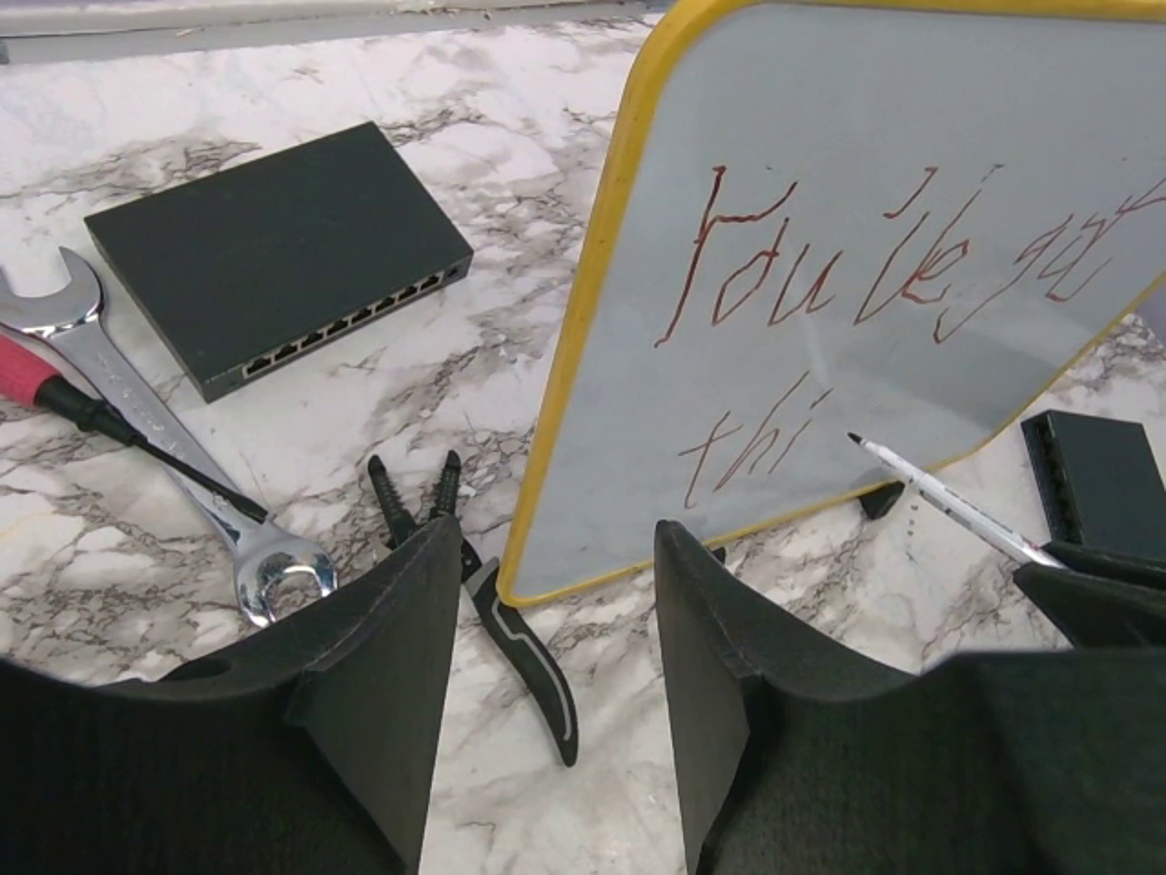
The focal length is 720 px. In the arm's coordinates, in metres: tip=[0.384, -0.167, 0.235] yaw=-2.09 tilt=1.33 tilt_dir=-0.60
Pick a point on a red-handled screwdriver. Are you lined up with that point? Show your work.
Red-handled screwdriver: at (30, 381)
Spot straight below the gripper: (425, 671)
Offset right in the image ≈ -0.183 m
Offset up in the image ≈ 0.109 m
Image right, in the arm's axes = (cos(yaw), sin(yaw)) = (cos(-2.09), sin(-2.09)) = (-0.496, -0.868)
Image up, in the arm's axes = (-sin(yaw), cos(yaw)) = (0.868, -0.496)
Move = offset right × image right + offset up × image up = -0.183 × (-0.496, -0.868) + 0.109 × (0.868, -0.496) = (0.185, 0.105) m
New position = tip + move = (0.384, -0.167) + (0.185, 0.105) = (0.569, -0.062) m
Distance to move = √(0.185² + 0.105²) = 0.213 m
Lined up (within 0.02 m)? 0.213 ≥ 0.02, so no
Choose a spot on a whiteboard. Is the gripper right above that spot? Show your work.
Whiteboard: at (893, 210)
Spot straight below the gripper: (425, 671)
Offset right in the image ≈ 0.101 m
Offset up in the image ≈ 0.110 m
Image right, in the arm's axes = (cos(yaw), sin(yaw)) = (cos(-2.09), sin(-2.09)) = (-0.496, -0.868)
Image up, in the arm's axes = (-sin(yaw), cos(yaw)) = (0.868, -0.496)
Move = offset right × image right + offset up × image up = 0.101 × (-0.496, -0.868) + 0.110 × (0.868, -0.496) = (0.045, -0.142) m
New position = tip + move = (0.384, -0.167) + (0.045, -0.142) = (0.429, -0.309) m
Distance to move = √(0.045² + (-0.142)²) = 0.149 m
Lined up (within 0.02 m)? 0.149 ≥ 0.02, so no
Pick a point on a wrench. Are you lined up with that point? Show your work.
Wrench: at (62, 319)
Spot straight below the gripper: (425, 671)
Offset right in the image ≈ -0.183 m
Offset up in the image ≈ 0.147 m
Image right, in the arm's axes = (cos(yaw), sin(yaw)) = (cos(-2.09), sin(-2.09)) = (-0.496, -0.868)
Image up, in the arm's axes = (-sin(yaw), cos(yaw)) = (0.868, -0.496)
Move = offset right × image right + offset up × image up = -0.183 × (-0.496, -0.868) + 0.147 × (0.868, -0.496) = (0.218, 0.086) m
New position = tip + move = (0.384, -0.167) + (0.218, 0.086) = (0.602, -0.081) m
Distance to move = √(0.218² + 0.086²) = 0.234 m
Lined up (within 0.02 m)? 0.234 ≥ 0.02, so no
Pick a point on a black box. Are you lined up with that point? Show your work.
Black box: at (252, 263)
Spot straight below the gripper: (425, 671)
Offset right in the image ≈ -0.108 m
Offset up in the image ≈ 0.186 m
Image right, in the arm's axes = (cos(yaw), sin(yaw)) = (cos(-2.09), sin(-2.09)) = (-0.496, -0.868)
Image up, in the arm's axes = (-sin(yaw), cos(yaw)) = (0.868, -0.496)
Move = offset right × image right + offset up × image up = -0.108 × (-0.496, -0.868) + 0.186 × (0.868, -0.496) = (0.215, 0.001) m
New position = tip + move = (0.384, -0.167) + (0.215, 0.001) = (0.599, -0.166) m
Distance to move = √(0.215² + 0.001²) = 0.215 m
Lined up (within 0.02 m)? 0.215 ≥ 0.02, so no
